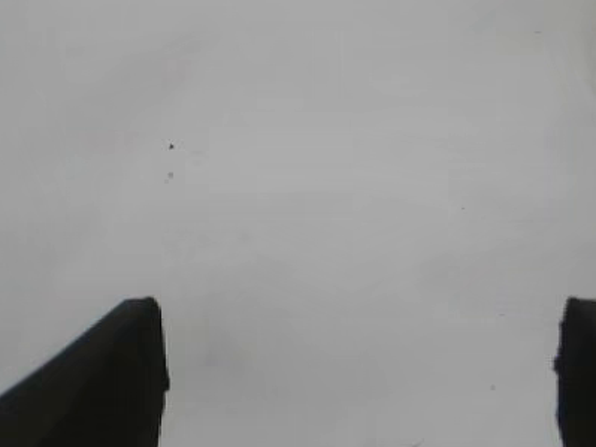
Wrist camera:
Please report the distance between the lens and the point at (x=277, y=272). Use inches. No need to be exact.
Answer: About 15 inches from the camera.
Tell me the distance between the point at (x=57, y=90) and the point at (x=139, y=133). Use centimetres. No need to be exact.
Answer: I get 6 centimetres.
